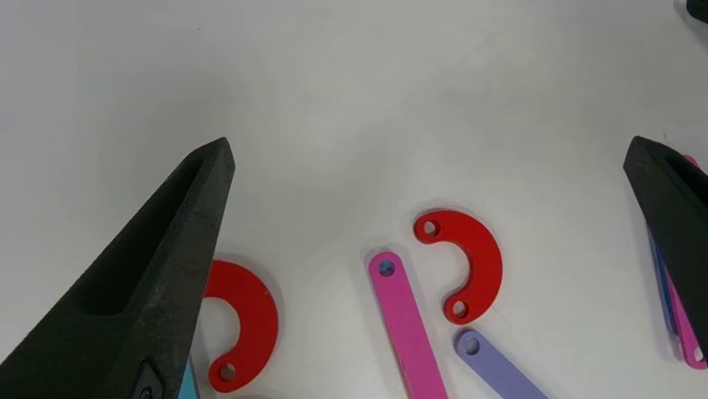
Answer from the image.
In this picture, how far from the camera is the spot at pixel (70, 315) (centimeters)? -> Approx. 7.9 centimeters.
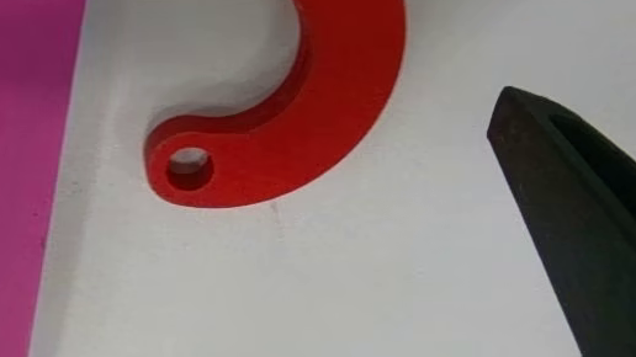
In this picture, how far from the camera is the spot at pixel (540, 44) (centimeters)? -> Approx. 17.5 centimeters.
